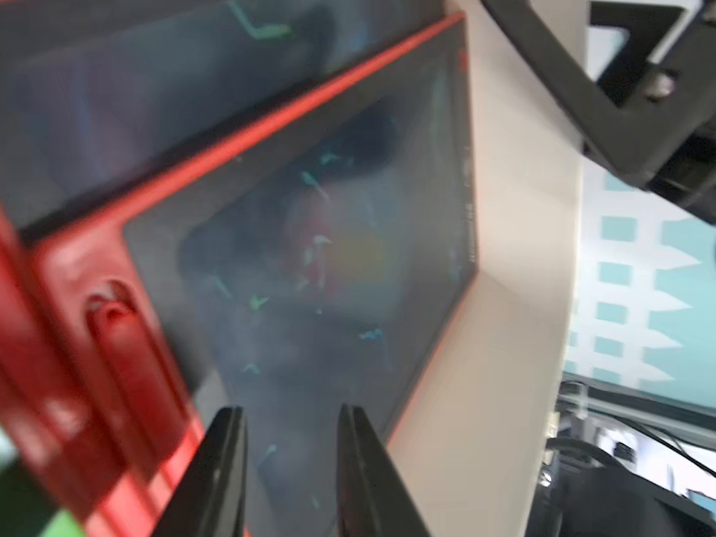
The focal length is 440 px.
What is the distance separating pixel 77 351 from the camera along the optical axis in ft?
0.257

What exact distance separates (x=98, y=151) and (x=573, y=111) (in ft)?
0.500

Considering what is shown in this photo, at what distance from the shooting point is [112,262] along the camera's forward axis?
0.082 meters

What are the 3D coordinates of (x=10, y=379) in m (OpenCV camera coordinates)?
(-0.065, 0.020, 0.073)

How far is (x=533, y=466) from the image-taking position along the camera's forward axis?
216 millimetres

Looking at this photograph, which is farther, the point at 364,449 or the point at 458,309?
the point at 458,309

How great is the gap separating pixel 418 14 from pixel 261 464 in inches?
6.60

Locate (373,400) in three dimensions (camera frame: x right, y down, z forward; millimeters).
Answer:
(5, 52, 194)

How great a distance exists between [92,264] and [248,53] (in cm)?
6.2

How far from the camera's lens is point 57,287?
0.074 m

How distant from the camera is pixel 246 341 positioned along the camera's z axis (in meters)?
0.119

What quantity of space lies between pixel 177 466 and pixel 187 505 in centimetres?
3.3

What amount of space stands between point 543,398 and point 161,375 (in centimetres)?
20.0

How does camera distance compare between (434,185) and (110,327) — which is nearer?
(110,327)

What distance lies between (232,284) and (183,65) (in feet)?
0.167

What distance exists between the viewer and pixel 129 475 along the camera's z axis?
0.093 meters

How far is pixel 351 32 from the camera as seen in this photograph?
142 mm

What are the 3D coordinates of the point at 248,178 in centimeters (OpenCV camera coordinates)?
(-2.9, -2.2, 10.9)

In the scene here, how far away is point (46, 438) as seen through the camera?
7.9 centimetres

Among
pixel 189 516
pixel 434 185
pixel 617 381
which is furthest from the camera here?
pixel 617 381

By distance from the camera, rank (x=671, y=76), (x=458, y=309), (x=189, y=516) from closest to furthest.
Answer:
(x=189, y=516) → (x=671, y=76) → (x=458, y=309)

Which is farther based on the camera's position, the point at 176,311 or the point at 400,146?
the point at 400,146

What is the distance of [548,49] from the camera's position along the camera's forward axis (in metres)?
0.157
